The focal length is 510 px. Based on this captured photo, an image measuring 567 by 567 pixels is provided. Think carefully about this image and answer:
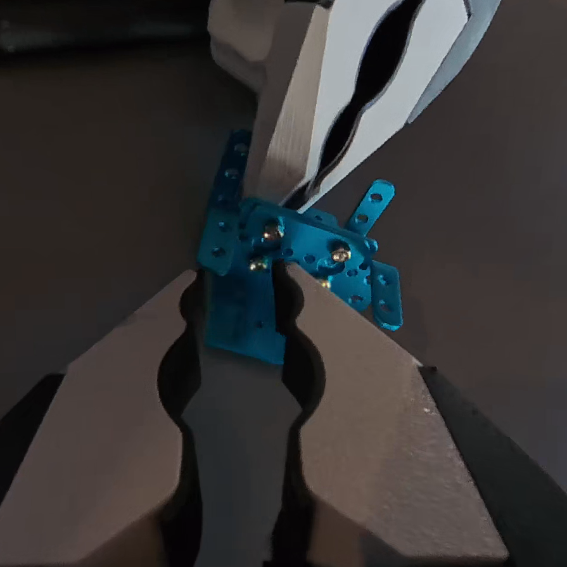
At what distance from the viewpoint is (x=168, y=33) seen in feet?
0.61

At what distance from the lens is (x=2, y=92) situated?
162mm

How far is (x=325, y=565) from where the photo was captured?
0.235 ft

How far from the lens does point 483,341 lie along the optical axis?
207 mm

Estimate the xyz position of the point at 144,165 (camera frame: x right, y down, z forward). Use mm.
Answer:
(-48, -39, 174)

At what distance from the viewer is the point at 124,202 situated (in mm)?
166

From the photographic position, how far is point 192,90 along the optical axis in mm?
193

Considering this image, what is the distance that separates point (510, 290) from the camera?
0.22 m

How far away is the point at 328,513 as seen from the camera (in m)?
0.07

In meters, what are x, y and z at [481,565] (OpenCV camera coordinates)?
(0.024, 0.036, 0.063)

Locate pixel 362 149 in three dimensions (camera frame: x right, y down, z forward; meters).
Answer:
(0.024, -0.041, 0.167)

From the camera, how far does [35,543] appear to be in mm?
62
